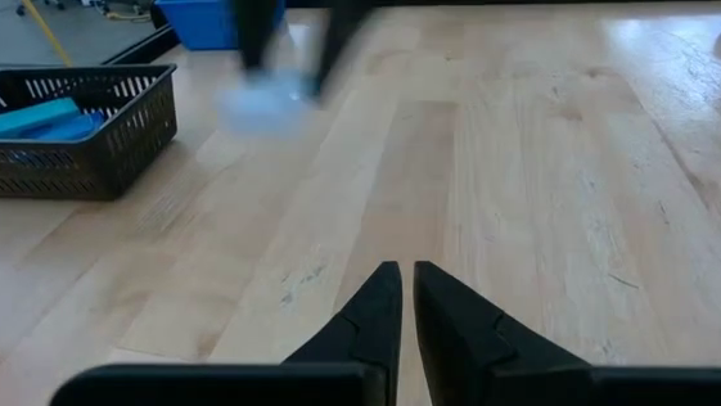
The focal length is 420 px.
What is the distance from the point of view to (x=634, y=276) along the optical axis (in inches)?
7.62

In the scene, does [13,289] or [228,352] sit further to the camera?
[13,289]

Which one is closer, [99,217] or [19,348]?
[19,348]

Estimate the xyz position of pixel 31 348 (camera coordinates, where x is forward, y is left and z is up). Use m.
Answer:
(0.190, 0.150, -0.067)

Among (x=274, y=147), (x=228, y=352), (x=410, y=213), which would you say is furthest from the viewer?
(x=274, y=147)

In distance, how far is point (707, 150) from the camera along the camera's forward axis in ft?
0.861

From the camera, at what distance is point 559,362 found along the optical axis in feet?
0.187

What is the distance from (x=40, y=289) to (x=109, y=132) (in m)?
0.096

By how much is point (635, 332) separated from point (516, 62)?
0.954 feet

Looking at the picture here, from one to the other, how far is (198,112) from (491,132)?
246mm

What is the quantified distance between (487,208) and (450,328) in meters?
0.176

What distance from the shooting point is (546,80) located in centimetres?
35.8

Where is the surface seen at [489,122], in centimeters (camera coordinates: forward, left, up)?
(31.1, -9.7, 6.0)

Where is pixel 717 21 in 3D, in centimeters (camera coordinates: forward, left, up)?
(43.1, -37.7, 19.2)

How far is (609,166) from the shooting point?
0.259m

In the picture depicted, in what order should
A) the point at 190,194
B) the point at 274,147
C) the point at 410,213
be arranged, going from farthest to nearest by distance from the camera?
the point at 274,147
the point at 190,194
the point at 410,213

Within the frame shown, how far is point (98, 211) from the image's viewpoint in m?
0.265

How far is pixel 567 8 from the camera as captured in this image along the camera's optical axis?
0.502m

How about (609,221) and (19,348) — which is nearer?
(19,348)

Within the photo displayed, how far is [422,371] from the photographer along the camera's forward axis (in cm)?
16.8

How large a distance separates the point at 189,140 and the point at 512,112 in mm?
252

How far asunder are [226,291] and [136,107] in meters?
0.148

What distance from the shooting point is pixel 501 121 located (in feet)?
1.022
